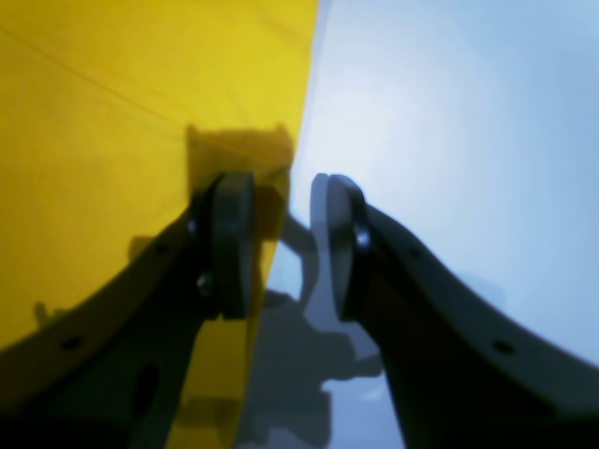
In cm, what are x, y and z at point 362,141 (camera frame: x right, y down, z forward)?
(2.7, -3.5, 14.8)

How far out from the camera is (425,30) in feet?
0.468

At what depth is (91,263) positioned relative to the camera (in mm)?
144

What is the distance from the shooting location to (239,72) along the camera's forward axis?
5.22 inches

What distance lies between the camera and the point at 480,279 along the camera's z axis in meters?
0.155

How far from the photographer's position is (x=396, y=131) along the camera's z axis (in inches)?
5.84

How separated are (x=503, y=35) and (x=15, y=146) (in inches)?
8.24

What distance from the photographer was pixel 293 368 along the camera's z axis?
0.158m

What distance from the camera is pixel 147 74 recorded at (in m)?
0.133

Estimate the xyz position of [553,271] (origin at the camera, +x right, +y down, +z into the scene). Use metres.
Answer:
(0.115, 0.021, 0.158)

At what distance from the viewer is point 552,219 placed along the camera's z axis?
156 mm

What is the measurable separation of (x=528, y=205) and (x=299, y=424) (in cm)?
14.5

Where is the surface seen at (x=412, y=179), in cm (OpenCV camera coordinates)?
(4.9, -2.0, 15.2)

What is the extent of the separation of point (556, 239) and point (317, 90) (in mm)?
126

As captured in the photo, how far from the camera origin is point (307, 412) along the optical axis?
161 mm

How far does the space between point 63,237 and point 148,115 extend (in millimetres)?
65

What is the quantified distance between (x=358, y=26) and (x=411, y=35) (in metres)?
0.022

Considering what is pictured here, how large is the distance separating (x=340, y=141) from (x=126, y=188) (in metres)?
0.092
